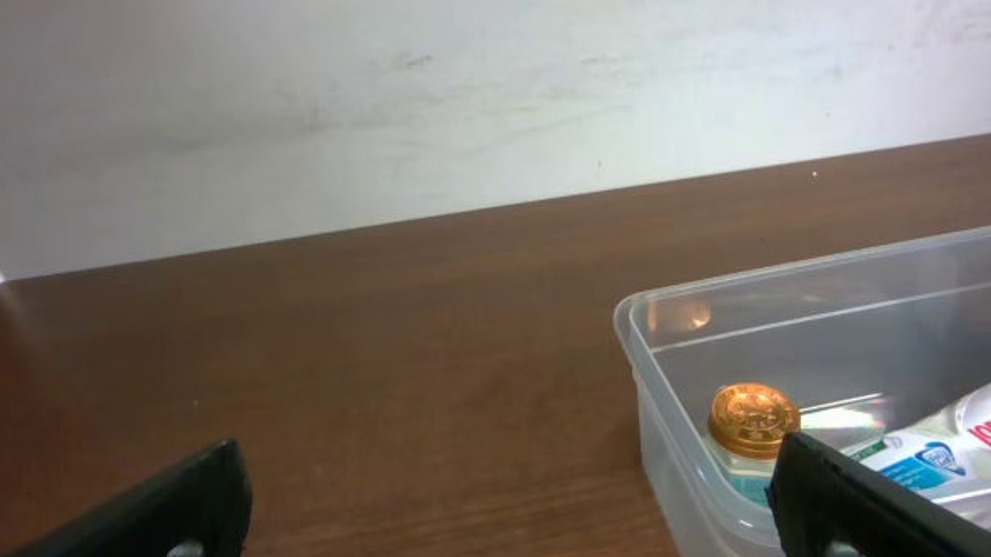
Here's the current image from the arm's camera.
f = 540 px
To center the gripper on the container at pixel x=875, y=329, go left or right? Answer: right
With 30 cm more along my pointing direction, would I still be short of the container at pixel x=875, y=329? Answer: No.
